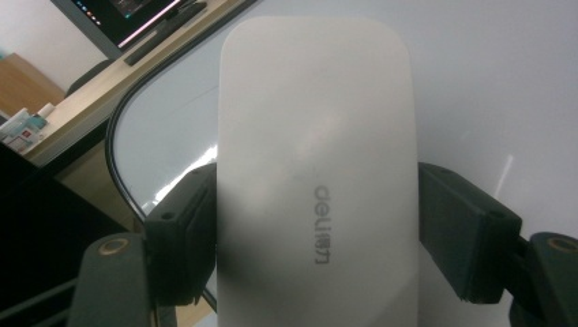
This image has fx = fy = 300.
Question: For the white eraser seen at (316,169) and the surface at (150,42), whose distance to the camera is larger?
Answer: The surface at (150,42)

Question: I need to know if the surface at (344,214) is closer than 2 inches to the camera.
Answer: No

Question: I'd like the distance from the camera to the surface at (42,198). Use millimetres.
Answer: About 901 millimetres

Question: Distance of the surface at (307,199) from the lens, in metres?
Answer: About 0.085 metres

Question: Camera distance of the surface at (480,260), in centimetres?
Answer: About 6.7 centimetres

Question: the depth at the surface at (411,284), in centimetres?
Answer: About 8.5 centimetres

